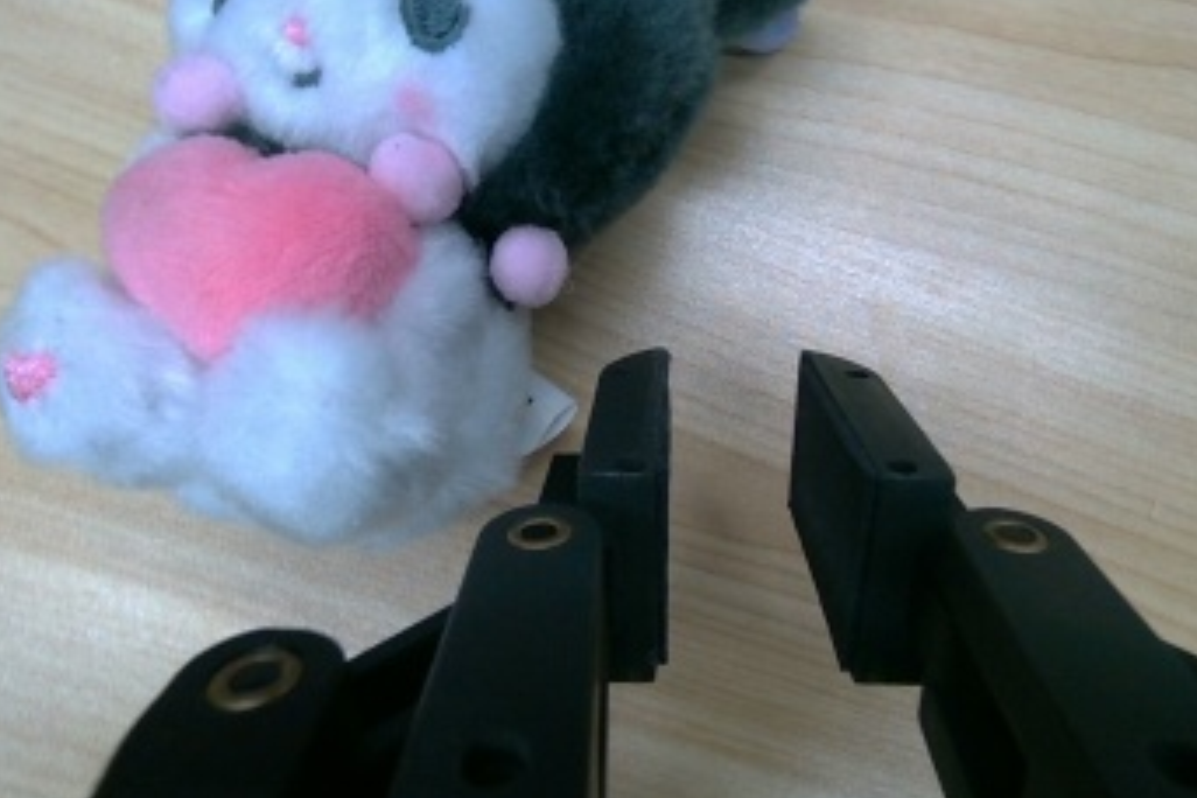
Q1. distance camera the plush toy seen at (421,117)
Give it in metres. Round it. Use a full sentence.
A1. Seen from the camera, the plush toy seen at (421,117) lies at a depth of 0.08 m.

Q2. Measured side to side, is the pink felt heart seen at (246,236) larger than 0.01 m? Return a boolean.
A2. true

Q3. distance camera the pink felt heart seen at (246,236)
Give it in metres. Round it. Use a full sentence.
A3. The camera is separated from the pink felt heart seen at (246,236) by 0.08 m.

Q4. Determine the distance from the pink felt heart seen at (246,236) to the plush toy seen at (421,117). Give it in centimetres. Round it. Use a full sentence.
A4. The direct distance between the pink felt heart seen at (246,236) and the plush toy seen at (421,117) works out to 2 cm.

